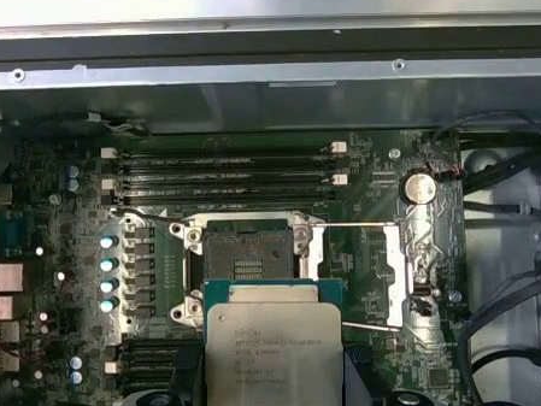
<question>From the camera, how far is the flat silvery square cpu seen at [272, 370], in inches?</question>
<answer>Around 6.1 in.</answer>
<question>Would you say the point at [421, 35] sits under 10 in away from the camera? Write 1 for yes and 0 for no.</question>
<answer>1</answer>
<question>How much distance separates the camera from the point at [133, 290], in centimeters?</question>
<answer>Around 31.3 cm.</answer>
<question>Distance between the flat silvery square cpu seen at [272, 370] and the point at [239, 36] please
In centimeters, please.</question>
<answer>Around 11.5 cm.</answer>
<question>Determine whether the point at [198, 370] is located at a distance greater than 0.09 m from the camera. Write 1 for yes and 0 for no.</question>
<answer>1</answer>
